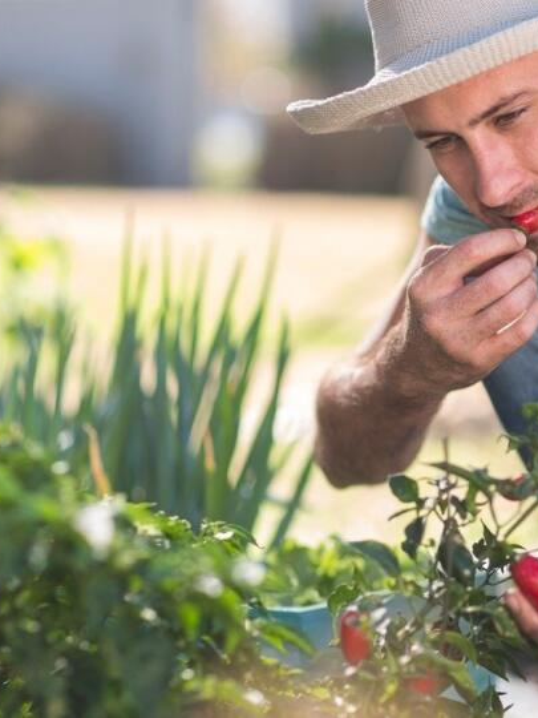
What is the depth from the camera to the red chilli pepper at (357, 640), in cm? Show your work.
Edge pixels: (346, 610), (361, 663)
True size across the line of sight ≈ 3.7 cm
Apparent size = √((361 - 346)² + (663 - 610)²) = 55 px
Focal length ≈ 2780 px
Distance from the camera = focal length × true size / apparent size = 2780 × 3.7 / 55 = 187.0 cm
